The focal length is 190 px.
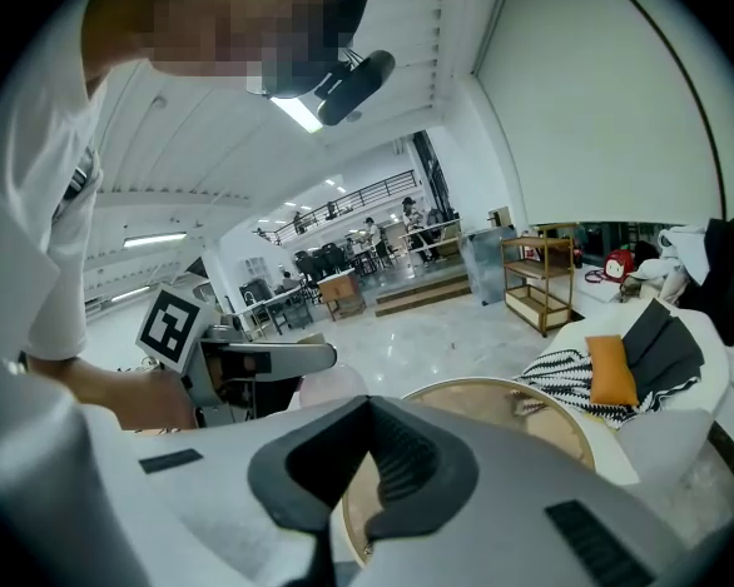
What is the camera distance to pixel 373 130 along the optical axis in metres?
2.450

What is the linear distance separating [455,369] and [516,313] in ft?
2.776

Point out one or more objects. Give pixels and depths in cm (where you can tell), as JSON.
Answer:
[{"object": "wooden shelf trolley", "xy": [537, 279]}, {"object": "table", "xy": [525, 411], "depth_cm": 39.1}]

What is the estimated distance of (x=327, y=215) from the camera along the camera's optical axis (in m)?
4.339

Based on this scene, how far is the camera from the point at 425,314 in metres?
2.205

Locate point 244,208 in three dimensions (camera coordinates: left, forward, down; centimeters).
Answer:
(233.1, 311.5, -163.1)

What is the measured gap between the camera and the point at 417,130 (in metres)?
2.376

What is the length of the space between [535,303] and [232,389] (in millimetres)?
2053

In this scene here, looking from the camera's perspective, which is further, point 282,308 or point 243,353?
point 282,308

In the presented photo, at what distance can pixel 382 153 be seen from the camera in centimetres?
398.6

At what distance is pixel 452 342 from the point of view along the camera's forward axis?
148.1 centimetres

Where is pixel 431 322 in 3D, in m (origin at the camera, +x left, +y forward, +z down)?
(-0.700, 1.972, 0.313)

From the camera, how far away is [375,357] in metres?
1.702

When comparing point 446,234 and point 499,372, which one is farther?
point 446,234

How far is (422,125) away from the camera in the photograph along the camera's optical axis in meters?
2.330

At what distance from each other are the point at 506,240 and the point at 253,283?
4613mm

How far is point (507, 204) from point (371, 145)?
2.207 m

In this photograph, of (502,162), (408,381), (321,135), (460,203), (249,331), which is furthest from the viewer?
(249,331)
